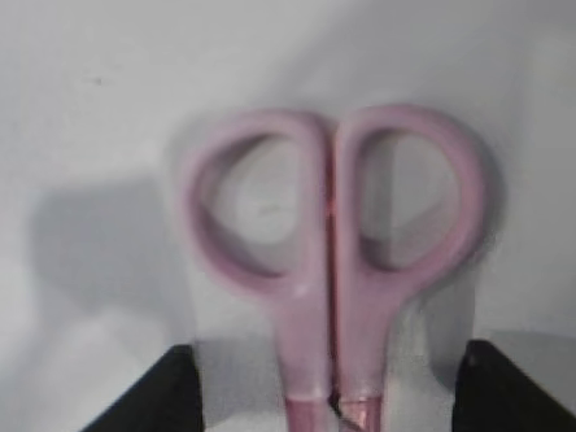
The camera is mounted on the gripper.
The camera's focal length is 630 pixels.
Input: How far is the surface at (322, 226) from me, looking through this camera? Measure in cm. Round it. Number only.
Output: 11
Input: Along the viewing direction, how far away is the pink plastic scissors at pixel (334, 265)? Measure in cm. Round it. Number only.
Output: 11
Input: Find the depth of the surface at (449, 166). Measure in cm. Round it. Number only.
Output: 11
Input: Give me the range from the camera to the surface at (204, 339). Measure in cm. Round it. Number only.
Output: 12
Input: How far is the surface at (204, 339) located from the pink plastic scissors at pixel (334, 265)? Measure in cm. Round it. Number only.
Output: 3
Input: Give me the depth of the surface at (418, 353). Measure in cm. Round it. Number only.
Output: 12
Input: How far away from the viewer does the surface at (279, 223) sit? Measure in cm. Round it. Number only.
Output: 11
Input: Tell me the distance from the viewpoint to the surface at (475, 365). Measure in cm. Round it. Number only.
Output: 10
